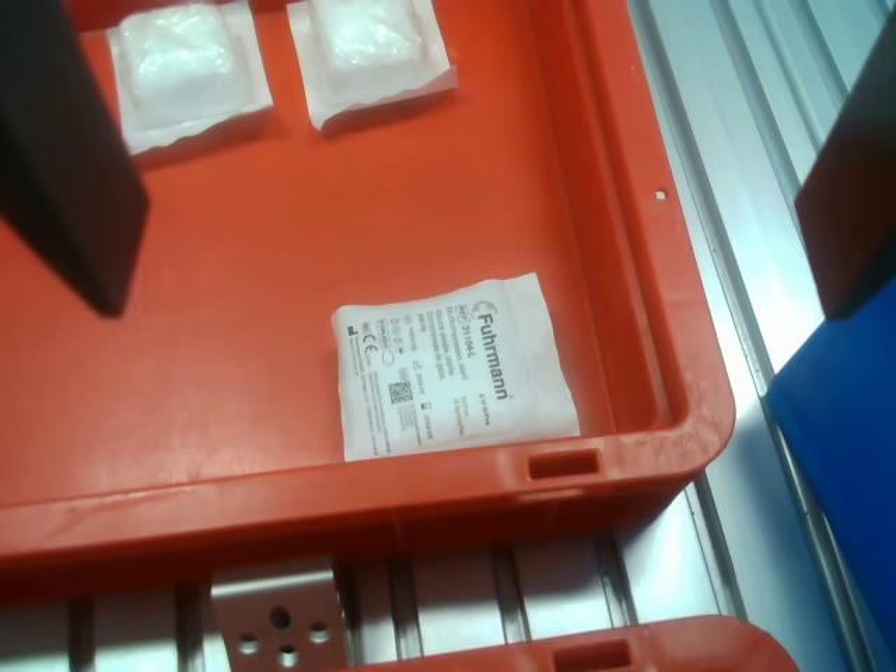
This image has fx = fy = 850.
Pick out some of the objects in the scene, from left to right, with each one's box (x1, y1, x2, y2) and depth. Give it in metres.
1. red plastic bin: [0, 0, 735, 596], 0.344 m
2. white gauze packet: [108, 0, 273, 154], 0.387 m
3. metal bracket: [211, 559, 349, 672], 0.292 m
4. white gauze packet: [287, 0, 456, 129], 0.390 m
5. white gauze packet: [333, 273, 580, 461], 0.324 m

